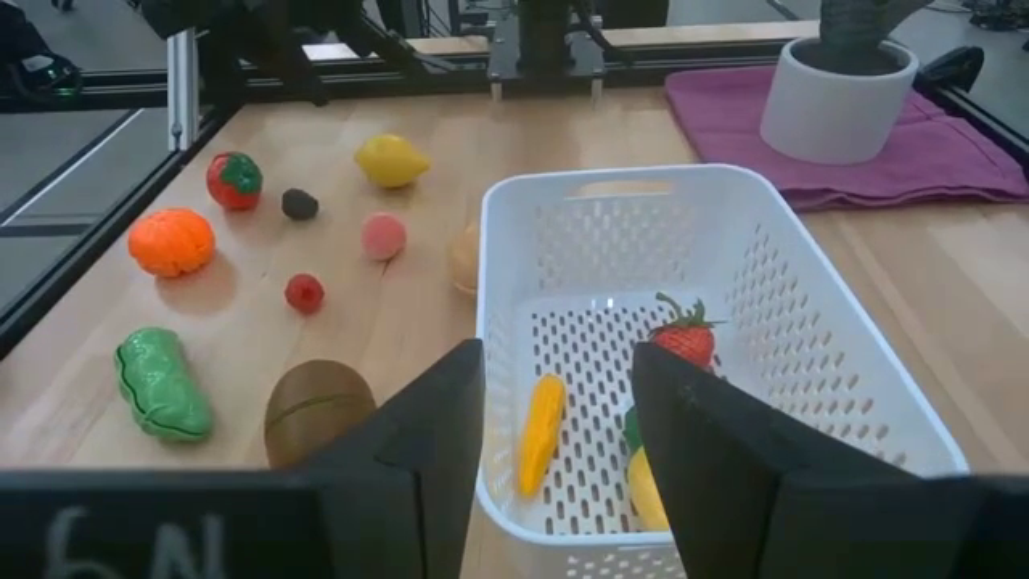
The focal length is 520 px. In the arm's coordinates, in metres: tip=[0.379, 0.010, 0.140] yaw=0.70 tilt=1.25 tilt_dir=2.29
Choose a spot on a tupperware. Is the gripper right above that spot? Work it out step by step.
Tupperware: at (836, 348)
Spot straight below the gripper: (563, 528)
Error right in the picture ~ 0.123 m
Error up in the picture ~ 0.084 m
Picture right, in the arm's axes = (cos(yaw), sin(yaw)) = (cos(0.70), sin(0.70)) = (0.765, 0.644)
Picture up, in the arm's axes = (-sin(yaw), cos(yaw)) = (-0.644, 0.765)
Move = error right * picture right + error up * picture up = 0.123 * (0.765, 0.644) + 0.084 * (-0.644, 0.765) = (0.040, 0.143) m
Target = tip + move = (0.379, 0.010) + (0.040, 0.143) = (0.419, 0.153) m
Distance to move = sqrt(0.040**2 + 0.143**2) = 0.148 m
Lined up (within 0.02 m)? 0.148 >= 0.02, so no
